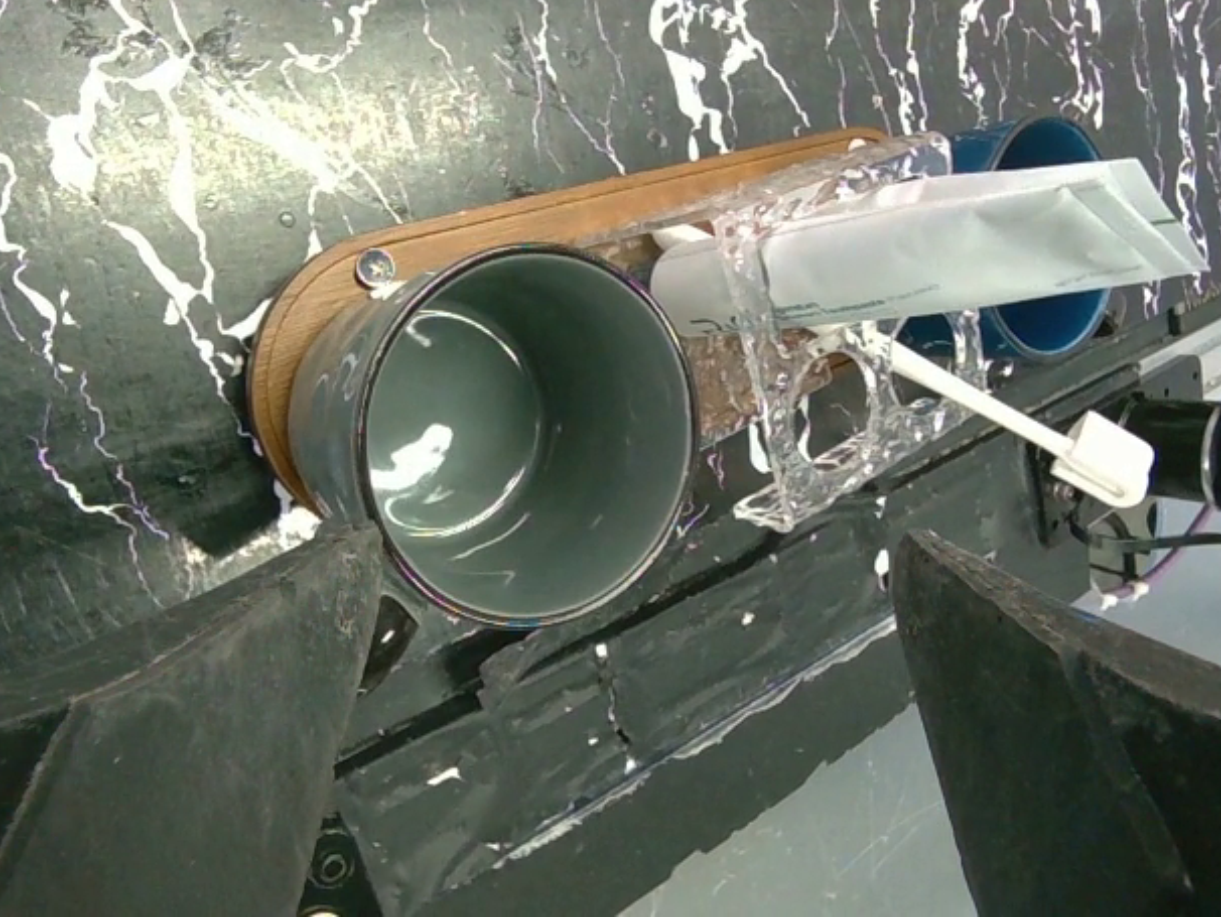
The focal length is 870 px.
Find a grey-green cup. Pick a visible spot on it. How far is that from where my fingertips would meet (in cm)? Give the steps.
Where the fingertips would meet: pixel (633, 545), depth: about 14.9 cm
Grey-green cup: pixel (494, 422), depth: about 28.3 cm
Forward = object depth - fingertip depth = 28.3 - 14.9 = 13.4 cm
Right of the fingertips: about -4.7 cm
Down from the fingertips: about -2.4 cm
Distance = sqrt(forward^2 + right^2 + down^2) = sqrt(13.4^2 + (-4.7)^2 + (-2.4)^2) = 14.4 cm
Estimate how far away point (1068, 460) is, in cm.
28.6
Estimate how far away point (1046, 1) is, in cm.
48.4
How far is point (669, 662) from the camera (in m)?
0.381
